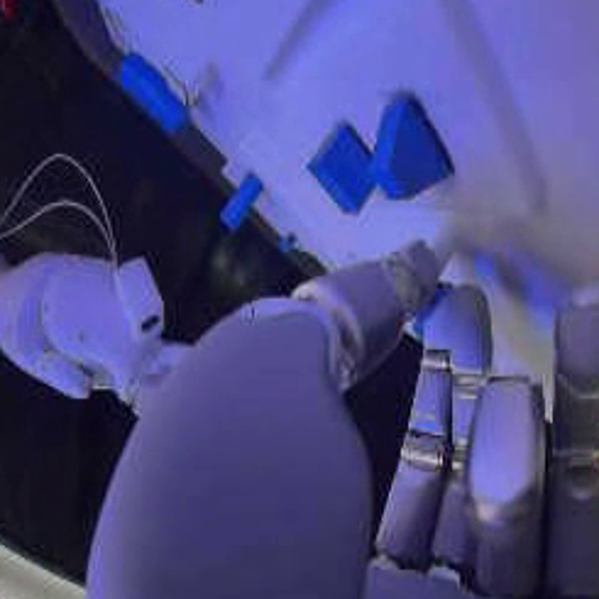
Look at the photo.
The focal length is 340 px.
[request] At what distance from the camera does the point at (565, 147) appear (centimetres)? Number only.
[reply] 5.6
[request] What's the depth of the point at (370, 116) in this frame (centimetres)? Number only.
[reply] 9.7
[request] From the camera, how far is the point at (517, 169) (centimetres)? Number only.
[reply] 6.7
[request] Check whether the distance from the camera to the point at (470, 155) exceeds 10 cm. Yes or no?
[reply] No
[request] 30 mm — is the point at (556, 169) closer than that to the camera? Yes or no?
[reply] No
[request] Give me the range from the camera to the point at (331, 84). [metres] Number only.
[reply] 0.102
